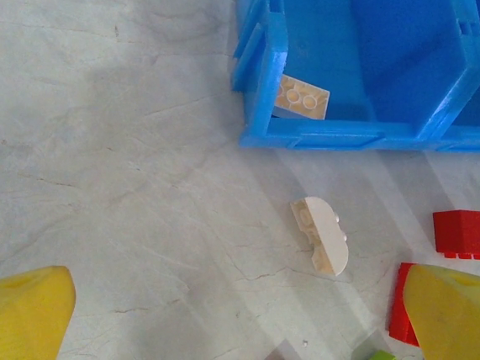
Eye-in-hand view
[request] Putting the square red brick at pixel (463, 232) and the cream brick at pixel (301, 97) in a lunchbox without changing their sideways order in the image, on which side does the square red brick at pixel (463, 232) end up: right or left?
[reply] Right.
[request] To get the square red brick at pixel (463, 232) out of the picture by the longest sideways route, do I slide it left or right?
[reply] Left.
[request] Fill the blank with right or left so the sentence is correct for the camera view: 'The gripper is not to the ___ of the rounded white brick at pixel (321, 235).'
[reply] Right.
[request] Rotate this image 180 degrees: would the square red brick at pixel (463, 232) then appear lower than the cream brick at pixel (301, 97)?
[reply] No.
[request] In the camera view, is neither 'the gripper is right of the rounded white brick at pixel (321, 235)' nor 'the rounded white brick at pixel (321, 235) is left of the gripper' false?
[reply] No.
